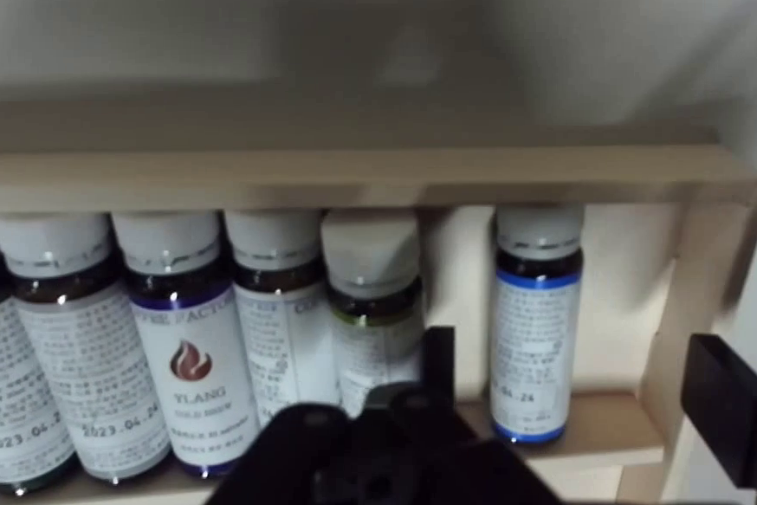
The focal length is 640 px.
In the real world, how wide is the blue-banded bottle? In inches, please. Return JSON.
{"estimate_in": 1}
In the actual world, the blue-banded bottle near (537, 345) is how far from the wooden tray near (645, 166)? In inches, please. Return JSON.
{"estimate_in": 2}
